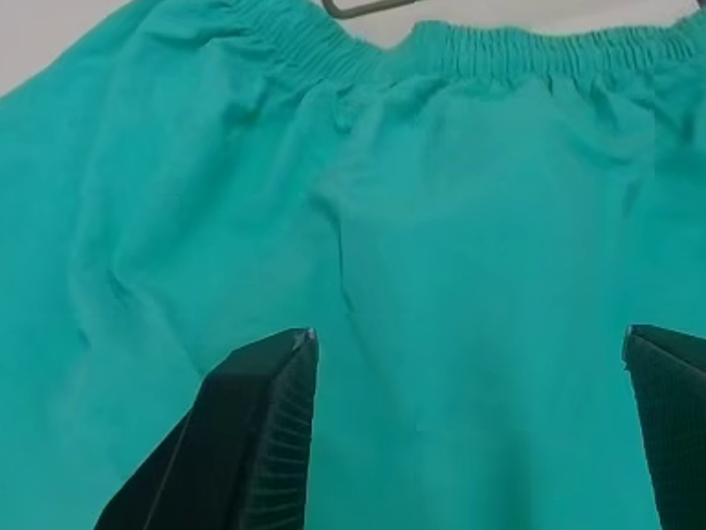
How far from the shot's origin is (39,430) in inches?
8.52

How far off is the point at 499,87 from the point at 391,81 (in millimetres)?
42

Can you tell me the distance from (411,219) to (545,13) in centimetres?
15.7

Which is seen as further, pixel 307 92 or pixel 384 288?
pixel 307 92

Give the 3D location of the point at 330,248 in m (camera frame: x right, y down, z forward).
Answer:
(-0.007, -0.005, 0.229)

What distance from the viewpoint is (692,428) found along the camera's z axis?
0.079 metres

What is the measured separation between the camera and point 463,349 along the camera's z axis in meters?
0.199

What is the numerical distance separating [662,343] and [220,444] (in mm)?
57

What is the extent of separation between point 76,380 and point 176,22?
0.153 m

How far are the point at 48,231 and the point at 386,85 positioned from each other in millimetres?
133

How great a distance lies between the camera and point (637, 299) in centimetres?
21.3

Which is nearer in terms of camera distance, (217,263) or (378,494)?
(378,494)

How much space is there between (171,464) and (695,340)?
0.215ft

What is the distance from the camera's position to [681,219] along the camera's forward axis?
228mm

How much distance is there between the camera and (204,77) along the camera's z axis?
285 mm

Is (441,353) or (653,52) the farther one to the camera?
(653,52)

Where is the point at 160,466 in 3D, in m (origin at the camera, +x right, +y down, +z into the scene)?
(-0.019, 0.020, 0.072)

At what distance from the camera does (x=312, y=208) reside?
24.4 cm

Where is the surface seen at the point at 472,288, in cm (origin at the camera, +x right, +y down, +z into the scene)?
(3.5, 0.7, 20.9)

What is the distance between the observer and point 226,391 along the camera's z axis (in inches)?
3.13

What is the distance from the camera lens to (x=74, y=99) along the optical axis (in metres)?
0.292
